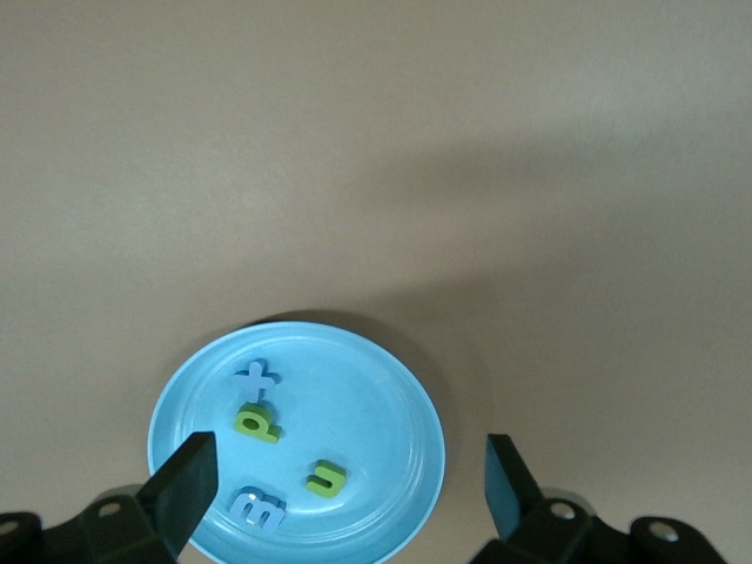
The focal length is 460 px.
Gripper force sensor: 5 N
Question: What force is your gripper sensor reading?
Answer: My gripper force sensor reads 5 N.

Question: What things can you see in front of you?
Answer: A blue plate, green and blue letter-like pieces, black gripper fingers

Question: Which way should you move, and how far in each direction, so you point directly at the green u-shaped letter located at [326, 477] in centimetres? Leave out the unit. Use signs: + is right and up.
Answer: [-2.8, -8.6]

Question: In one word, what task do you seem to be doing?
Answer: Sorting

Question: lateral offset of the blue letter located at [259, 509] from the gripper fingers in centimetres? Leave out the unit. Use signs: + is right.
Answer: -7.7

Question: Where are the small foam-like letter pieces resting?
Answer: On the blue plate

